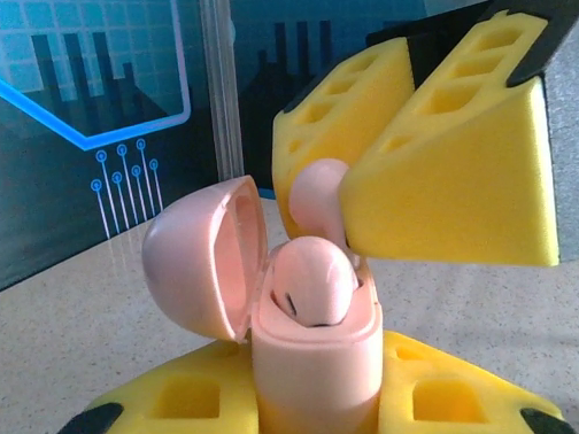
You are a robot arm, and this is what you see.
Question: Could you estimate how far pixel column 568, row 18 is from the camera?
Answer: 80 millimeters

Question: So is pixel column 507, row 181 further from the camera than 150 millimeters, would you say? Answer yes or no.
Answer: No

Question: Which is more close to camera, pixel column 166, row 0 or pixel column 365, row 328?
Answer: Pixel column 365, row 328

